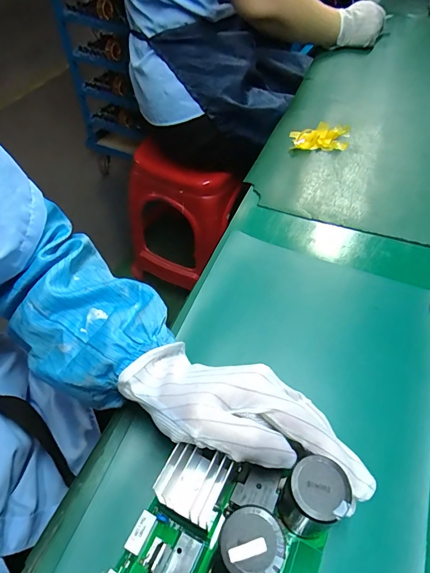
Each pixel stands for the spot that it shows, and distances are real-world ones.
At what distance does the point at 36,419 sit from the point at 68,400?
0.182ft

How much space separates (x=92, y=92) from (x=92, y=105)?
0.06 meters

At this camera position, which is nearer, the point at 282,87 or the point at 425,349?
the point at 425,349

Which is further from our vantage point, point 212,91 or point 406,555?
point 212,91

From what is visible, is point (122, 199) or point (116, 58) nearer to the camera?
point (116, 58)

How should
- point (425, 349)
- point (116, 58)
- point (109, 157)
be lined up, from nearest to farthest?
point (425, 349), point (116, 58), point (109, 157)

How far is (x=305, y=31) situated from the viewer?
28.26 inches

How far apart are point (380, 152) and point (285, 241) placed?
25.8 centimetres

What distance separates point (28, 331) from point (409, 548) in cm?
32.3

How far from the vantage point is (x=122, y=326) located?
11.13 inches

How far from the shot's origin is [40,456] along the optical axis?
386mm

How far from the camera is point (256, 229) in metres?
0.43

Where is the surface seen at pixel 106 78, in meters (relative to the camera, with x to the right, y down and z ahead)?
(-0.409, -0.788, 1.399)

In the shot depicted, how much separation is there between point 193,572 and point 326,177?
458 millimetres

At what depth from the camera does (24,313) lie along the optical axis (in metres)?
0.29

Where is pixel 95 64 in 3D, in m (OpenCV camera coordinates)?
(-0.450, -0.835, 1.389)

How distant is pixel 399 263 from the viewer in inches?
16.24

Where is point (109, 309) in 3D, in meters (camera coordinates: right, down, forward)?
(-0.090, 0.020, 0.314)

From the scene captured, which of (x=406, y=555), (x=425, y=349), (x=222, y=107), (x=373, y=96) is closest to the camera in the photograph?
(x=406, y=555)

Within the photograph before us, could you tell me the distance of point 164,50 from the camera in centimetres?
74.7

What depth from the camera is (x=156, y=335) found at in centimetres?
28.8

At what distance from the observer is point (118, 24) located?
48.73 inches

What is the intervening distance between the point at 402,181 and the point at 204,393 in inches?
16.80
